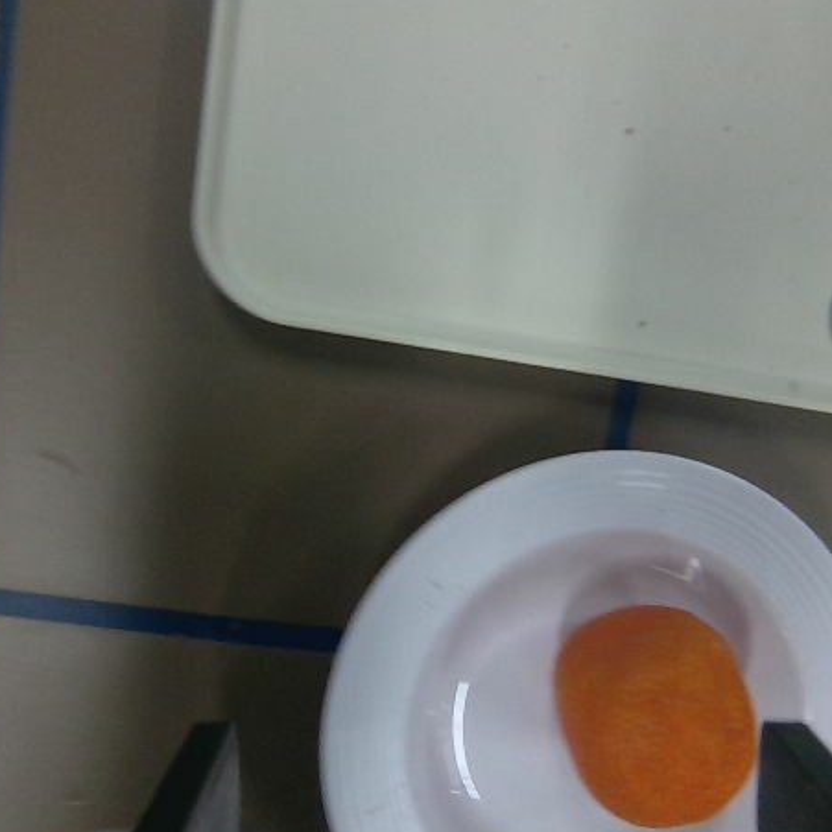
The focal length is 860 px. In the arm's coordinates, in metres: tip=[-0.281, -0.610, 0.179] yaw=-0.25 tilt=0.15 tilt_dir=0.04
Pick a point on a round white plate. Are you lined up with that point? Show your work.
Round white plate: at (449, 777)
Going straight down, the gripper lands at: (403, 572)
Offset right in the image ≈ 0.019 m
Offset up in the image ≈ -0.087 m
Image right, in the arm's axes = (cos(yaw), sin(yaw)) = (cos(-0.25), sin(-0.25)) = (0.969, -0.247)
Image up, in the arm's axes = (-sin(yaw), cos(yaw)) = (0.247, 0.969)
Move = offset right · image right + offset up · image up = 0.019 · (0.969, -0.247) + (-0.087) · (0.247, 0.969) = (-0.003, -0.089) m
Goal = tip + move = (-0.281, -0.610) + (-0.003, -0.089) = (-0.284, -0.699) m
Distance to move = √((-0.003)² + (-0.089)²) = 0.089 m
Lined up (within 0.02 m)? 0.089 ≥ 0.02, so no
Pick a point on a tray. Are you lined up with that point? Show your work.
Tray: at (711, 194)
Going straight down, the gripper lands at: (403, 572)
Offset right in the image ≈ 0.128 m
Offset up in the image ≈ 0.139 m
Image right, in the arm's axes = (cos(yaw), sin(yaw)) = (cos(-0.25), sin(-0.25)) = (0.969, -0.247)
Image up, in the arm's axes = (-sin(yaw), cos(yaw)) = (0.247, 0.969)
Move = offset right · image right + offset up · image up = 0.128 · (0.969, -0.247) + 0.139 · (0.247, 0.969) = (0.158, 0.103) m
Goal = tip + move = (-0.281, -0.610) + (0.158, 0.103) = (-0.123, -0.507) m
Distance to move = √(0.158² + 0.103²) = 0.189 m
Lined up (within 0.02 m)? 0.189 ≥ 0.02, so no
